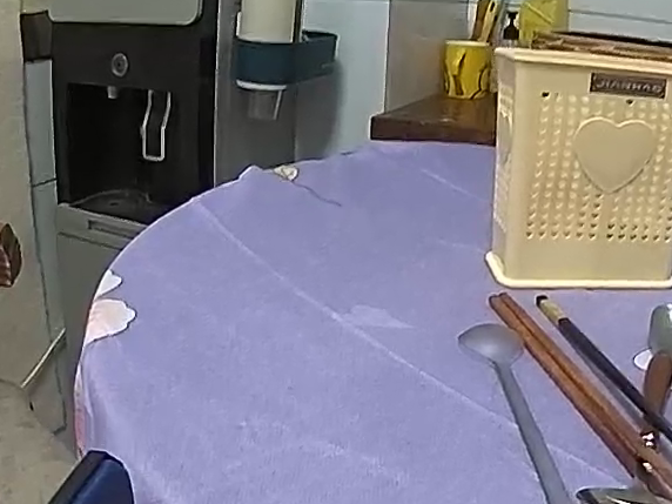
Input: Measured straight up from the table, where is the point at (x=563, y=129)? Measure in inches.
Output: Approx. 4.2 in
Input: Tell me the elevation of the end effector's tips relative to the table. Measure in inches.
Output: Approx. 4.4 in
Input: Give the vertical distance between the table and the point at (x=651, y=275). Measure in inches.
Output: Approx. 0.0 in
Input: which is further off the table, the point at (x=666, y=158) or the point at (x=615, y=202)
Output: The point at (x=666, y=158)
